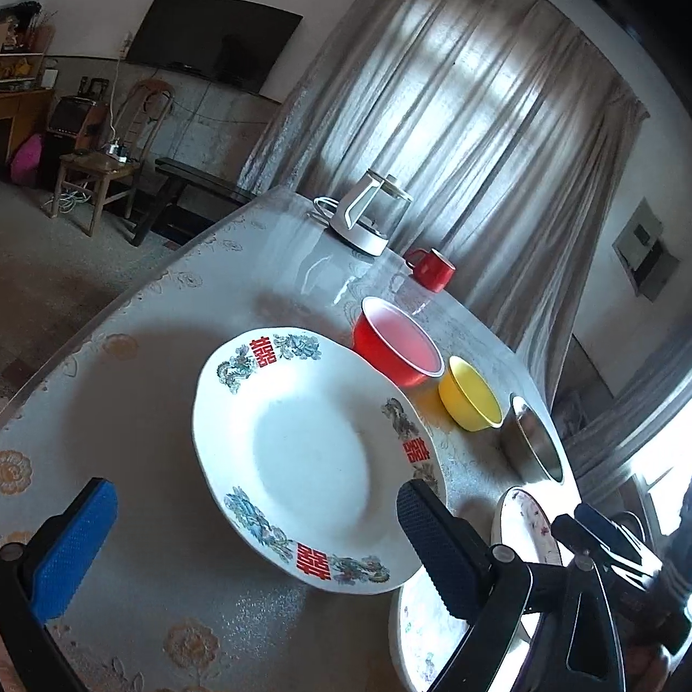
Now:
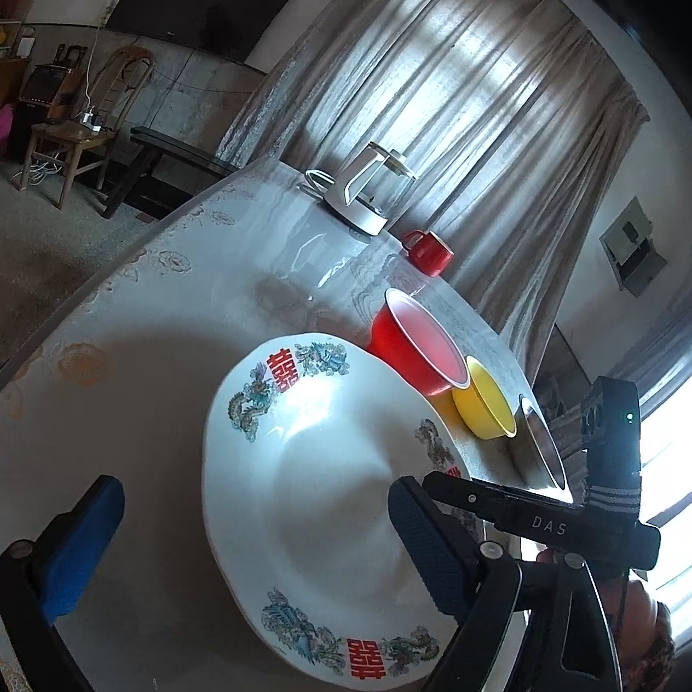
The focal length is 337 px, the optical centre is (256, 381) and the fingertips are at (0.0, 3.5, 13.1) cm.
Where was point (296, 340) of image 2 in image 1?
[275, 332]
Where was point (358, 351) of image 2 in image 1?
[332, 344]
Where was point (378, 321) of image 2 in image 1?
[357, 323]
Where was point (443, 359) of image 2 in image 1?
[419, 355]
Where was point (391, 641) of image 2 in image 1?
[341, 558]
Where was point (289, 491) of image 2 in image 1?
[264, 438]
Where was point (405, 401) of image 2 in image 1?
[372, 382]
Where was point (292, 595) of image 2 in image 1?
[254, 501]
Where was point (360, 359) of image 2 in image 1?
[332, 349]
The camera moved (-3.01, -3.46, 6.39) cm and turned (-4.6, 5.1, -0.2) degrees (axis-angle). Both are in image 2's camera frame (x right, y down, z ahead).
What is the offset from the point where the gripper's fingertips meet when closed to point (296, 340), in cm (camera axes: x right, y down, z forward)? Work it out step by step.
Same point in image 1: (275, 332)
Lens distortion: small
Without the rotation = (275, 332) rotated by (4.6, -5.1, 0.2) degrees = (245, 304)
Disparity in x = 245 - 296 = -51 px
Pixels from centre = 245 - 256 = -11 px
Depth = (focal length × move right - pixels from centre × move ahead) / disparity = (337 × (-3.01) - (-11) × 6.39) / (-51) = (-1014.37 - (-70.29)) / (-51) = -944.08 / (-51) = 18.5 cm
Right of the camera = (x - centre x) × depth / focal length = (296 - 256) × 18.5 / 337 = 2.2 cm
Down from the camera = (y - centre y) × depth / focal length = (340 - 381) × 18.5 / 337 = -2.3 cm
Offset = (right, down, depth) - fingertips = (2.2, -2.3, 18.5) - (0.0, 3.5, 13.1) = (2.2, -5.8, 5.4) cm
Between the fingers? no
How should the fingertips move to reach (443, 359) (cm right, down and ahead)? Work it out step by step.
Same point in image 1: (419, 355)
Lens distortion: too large to triangulate
Depth by eye ≈ 30.5 cm
Right of the camera ≈ 19.1 cm
Down from the camera ≈ -2.2 cm
Offset = (right, down, depth) - fingertips = (19.1, -2.2, 30.5) - (0.0, 3.5, 13.1) = (19.1, -5.7, 17.4) cm
Between the fingers? no
